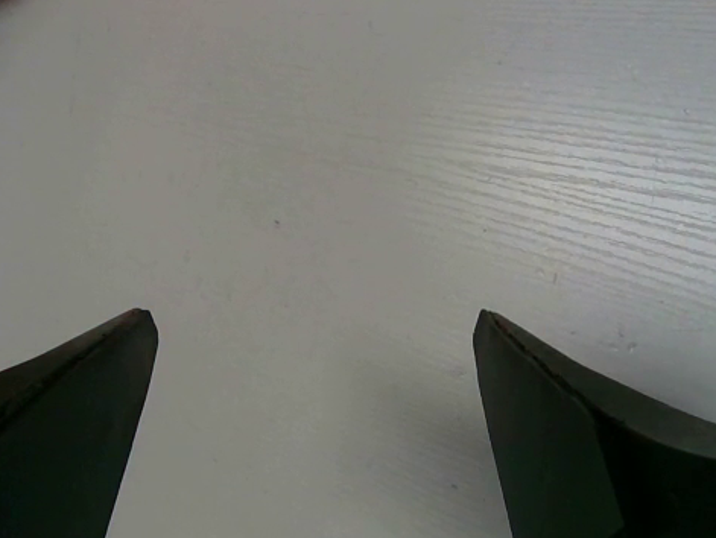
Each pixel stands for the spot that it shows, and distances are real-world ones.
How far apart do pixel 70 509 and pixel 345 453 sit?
21.6cm

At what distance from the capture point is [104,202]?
404mm

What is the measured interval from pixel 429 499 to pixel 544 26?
22.5 cm

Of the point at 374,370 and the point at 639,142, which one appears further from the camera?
the point at 374,370

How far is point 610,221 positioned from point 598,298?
3.3 cm

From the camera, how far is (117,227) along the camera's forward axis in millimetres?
396

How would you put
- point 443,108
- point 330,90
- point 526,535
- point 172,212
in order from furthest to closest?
point 172,212, point 330,90, point 443,108, point 526,535

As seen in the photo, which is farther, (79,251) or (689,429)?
(79,251)

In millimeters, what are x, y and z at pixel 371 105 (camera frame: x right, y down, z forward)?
(7, -85, 307)

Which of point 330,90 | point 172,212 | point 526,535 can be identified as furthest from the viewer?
point 172,212

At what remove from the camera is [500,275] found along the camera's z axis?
0.273 m

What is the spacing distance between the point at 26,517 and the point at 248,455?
258 millimetres

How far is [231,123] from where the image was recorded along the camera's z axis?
35.2 cm

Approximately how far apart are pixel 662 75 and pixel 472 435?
0.175 m

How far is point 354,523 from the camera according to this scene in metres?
0.304

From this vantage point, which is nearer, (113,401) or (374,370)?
(113,401)

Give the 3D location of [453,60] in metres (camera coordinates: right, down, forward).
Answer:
(0.046, -0.101, 0.287)

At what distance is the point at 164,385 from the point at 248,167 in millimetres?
146

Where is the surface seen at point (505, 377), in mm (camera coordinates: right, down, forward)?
(31, 23, 126)

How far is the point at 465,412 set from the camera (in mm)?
278

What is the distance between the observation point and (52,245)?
16.92 inches

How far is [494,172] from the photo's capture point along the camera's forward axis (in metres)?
0.276

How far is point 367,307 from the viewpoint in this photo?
11.99 inches
